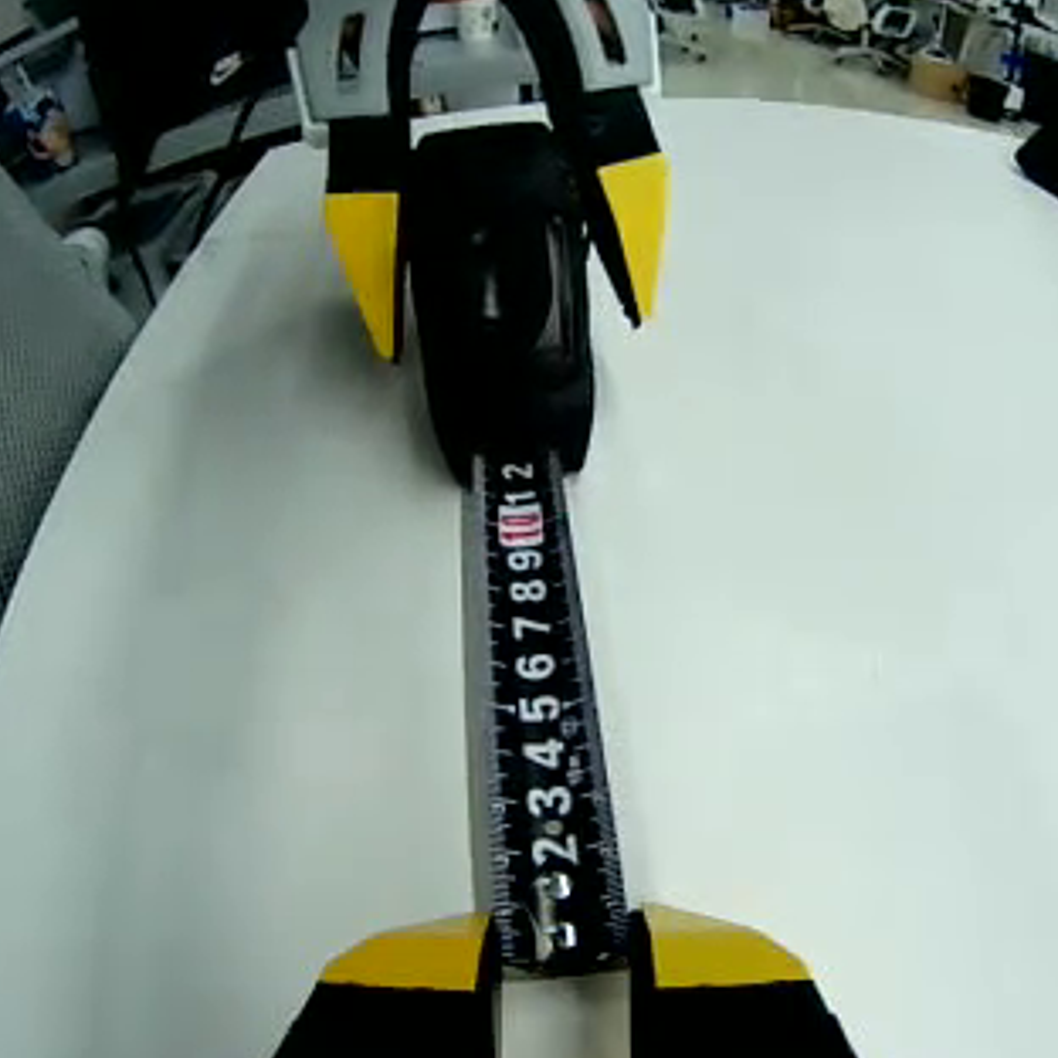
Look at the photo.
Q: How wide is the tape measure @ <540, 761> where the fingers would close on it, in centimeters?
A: about 2.2 centimeters
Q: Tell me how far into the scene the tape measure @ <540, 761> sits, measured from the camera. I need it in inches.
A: about 5.3 inches
